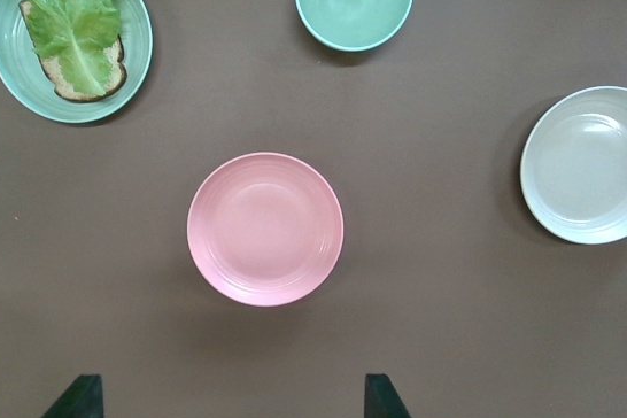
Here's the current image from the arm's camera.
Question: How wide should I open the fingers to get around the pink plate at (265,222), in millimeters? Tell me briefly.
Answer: Something like 196 millimeters.

